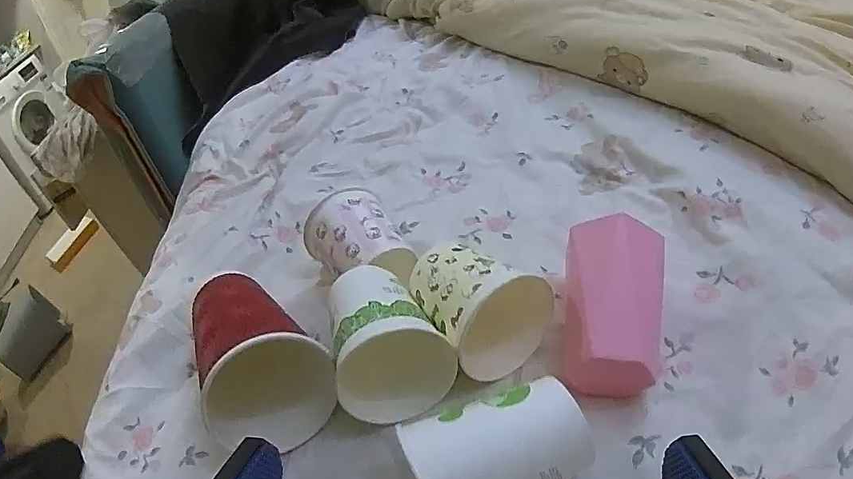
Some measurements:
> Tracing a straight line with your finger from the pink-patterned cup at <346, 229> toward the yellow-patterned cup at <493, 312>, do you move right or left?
right
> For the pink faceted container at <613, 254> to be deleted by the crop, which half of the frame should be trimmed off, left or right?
right
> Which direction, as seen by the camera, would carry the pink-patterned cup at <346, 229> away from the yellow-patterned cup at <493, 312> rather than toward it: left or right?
left
